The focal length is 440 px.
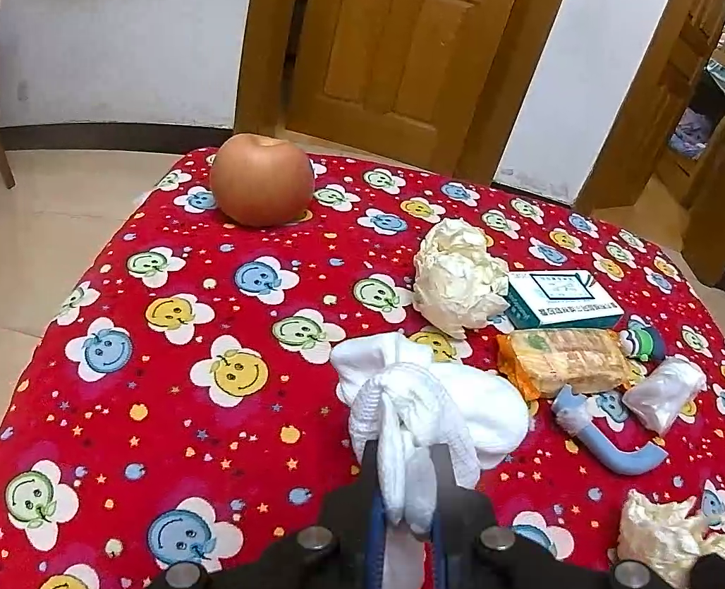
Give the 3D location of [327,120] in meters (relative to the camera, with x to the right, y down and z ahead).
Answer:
(-0.163, -0.751, 1.772)

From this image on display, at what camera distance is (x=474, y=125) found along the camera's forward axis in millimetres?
1561

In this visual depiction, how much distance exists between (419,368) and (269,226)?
20.8 centimetres

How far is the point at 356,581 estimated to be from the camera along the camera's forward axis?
64mm

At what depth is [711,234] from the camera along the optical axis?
1.672m

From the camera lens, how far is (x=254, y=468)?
6.66 inches

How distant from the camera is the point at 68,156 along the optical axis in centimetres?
148.7

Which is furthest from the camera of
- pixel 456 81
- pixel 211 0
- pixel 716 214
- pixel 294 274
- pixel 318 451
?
pixel 716 214

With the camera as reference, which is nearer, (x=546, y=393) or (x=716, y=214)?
(x=546, y=393)

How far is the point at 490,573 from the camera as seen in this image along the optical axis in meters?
0.065

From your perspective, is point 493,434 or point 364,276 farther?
point 364,276

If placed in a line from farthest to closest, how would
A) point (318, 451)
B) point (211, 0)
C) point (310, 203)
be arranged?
point (211, 0) → point (310, 203) → point (318, 451)

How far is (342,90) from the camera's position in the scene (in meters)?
1.676

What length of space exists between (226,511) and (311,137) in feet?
6.092

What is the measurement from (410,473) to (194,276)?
197 mm

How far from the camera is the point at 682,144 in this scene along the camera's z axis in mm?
2681

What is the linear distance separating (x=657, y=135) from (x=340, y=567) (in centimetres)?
245.7

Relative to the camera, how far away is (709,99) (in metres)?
2.617

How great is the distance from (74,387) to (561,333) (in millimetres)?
272

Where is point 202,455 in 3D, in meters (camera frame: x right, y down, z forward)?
(-0.071, 0.067, 0.169)

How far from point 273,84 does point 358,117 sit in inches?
15.14

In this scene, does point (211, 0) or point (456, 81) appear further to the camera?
point (456, 81)

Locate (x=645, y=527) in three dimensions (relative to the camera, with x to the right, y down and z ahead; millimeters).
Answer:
(119, 97, 135)
